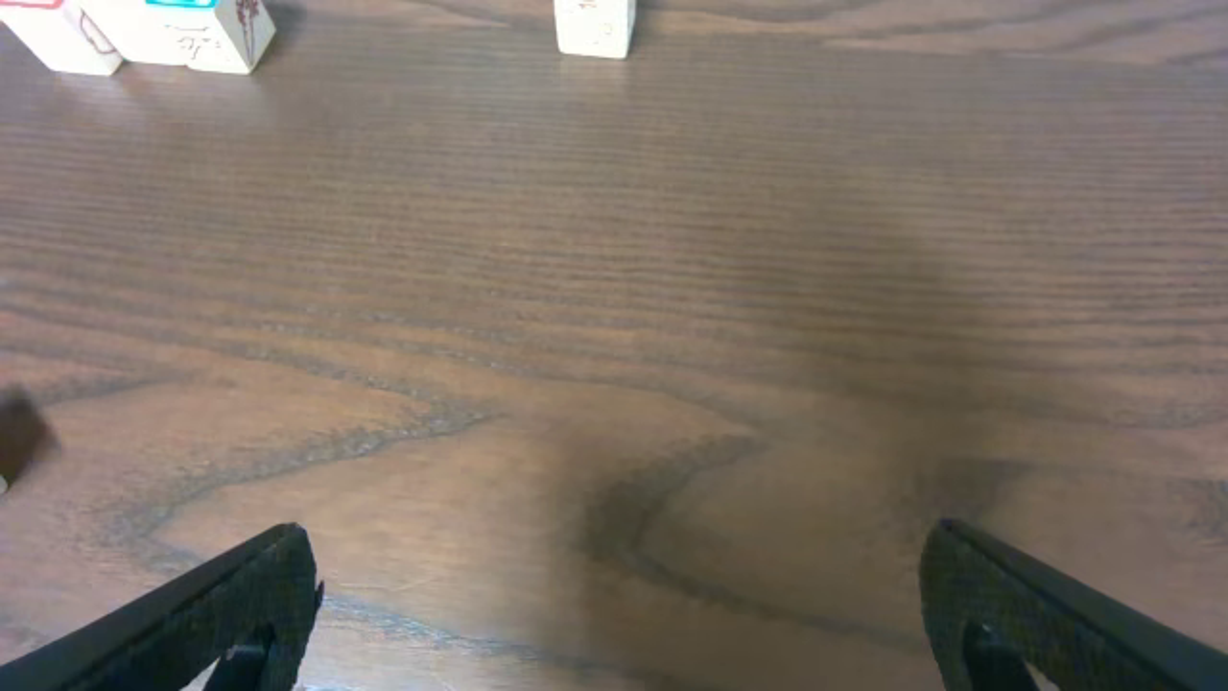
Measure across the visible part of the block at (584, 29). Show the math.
Real size ≈ 3.1 cm
Edges: (557, 29), (632, 29)
Size in the image = 632 − 557 = 75 px
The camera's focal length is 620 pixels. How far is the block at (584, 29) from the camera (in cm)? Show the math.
Distance = focal length × real size / size in the image = 620 × 3.1 / 75 = 25.6 cm
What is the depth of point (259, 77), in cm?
26.3
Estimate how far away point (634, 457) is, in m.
0.187
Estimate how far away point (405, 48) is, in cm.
26.9
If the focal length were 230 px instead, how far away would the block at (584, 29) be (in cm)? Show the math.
Distance = focal length × real size / size in the image = 230 × 3.1 / 75 = 9.5 cm
